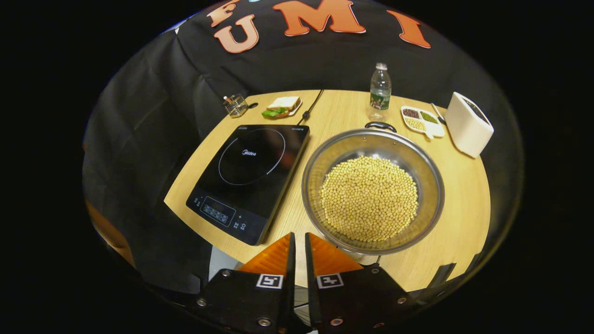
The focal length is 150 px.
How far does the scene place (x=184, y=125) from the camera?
0.731 metres

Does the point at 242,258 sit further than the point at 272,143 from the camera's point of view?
No

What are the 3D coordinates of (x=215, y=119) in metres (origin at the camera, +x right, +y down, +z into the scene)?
(-0.562, -0.499, 0.897)

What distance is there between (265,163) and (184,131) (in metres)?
0.806

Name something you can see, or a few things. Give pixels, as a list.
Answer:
- wide steel pot (371, 185)
- glass jar (235, 105)
- plate (297, 107)
- water bottle (381, 87)
- black induction cooktop (250, 171)
- white toaster (468, 124)

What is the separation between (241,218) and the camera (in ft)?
0.944

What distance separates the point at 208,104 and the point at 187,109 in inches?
6.48

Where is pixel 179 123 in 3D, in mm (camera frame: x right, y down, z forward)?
(-734, -420, 704)

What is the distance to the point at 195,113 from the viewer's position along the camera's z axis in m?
0.789

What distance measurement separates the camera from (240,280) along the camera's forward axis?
60 millimetres

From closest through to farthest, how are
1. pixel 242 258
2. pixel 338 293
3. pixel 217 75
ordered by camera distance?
pixel 338 293, pixel 242 258, pixel 217 75

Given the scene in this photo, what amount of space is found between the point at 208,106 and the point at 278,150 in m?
0.905

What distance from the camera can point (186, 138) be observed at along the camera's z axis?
75.5 centimetres

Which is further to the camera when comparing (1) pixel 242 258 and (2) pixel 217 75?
(2) pixel 217 75

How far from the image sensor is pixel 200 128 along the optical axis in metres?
0.835

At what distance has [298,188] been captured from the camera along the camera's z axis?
34.5 centimetres

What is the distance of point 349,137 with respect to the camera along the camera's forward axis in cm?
30.1

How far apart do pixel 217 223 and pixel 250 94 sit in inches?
34.05
